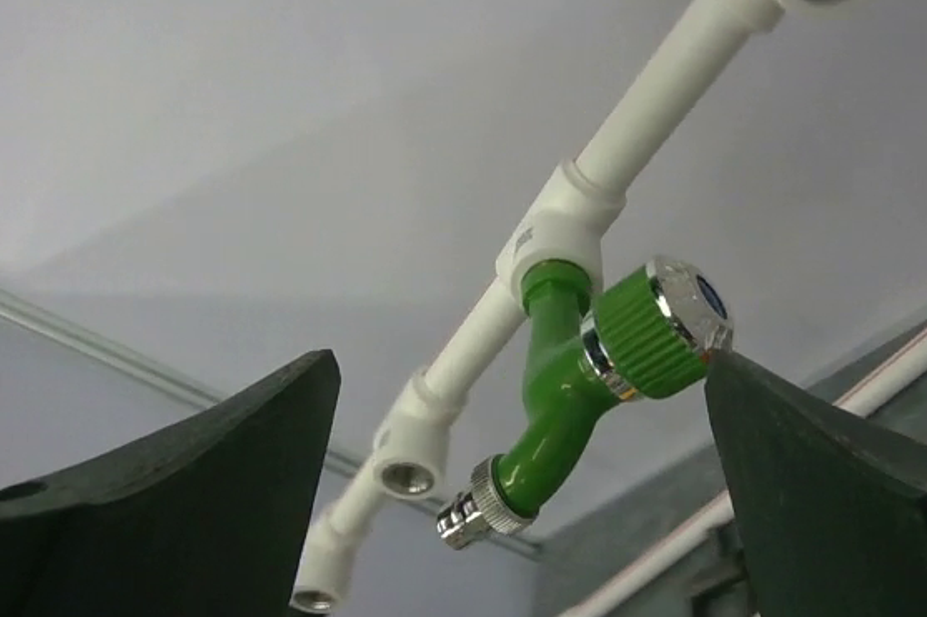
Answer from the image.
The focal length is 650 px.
**fingers to the tee-seated green faucet how far
[centimetres]**
4.3 centimetres.

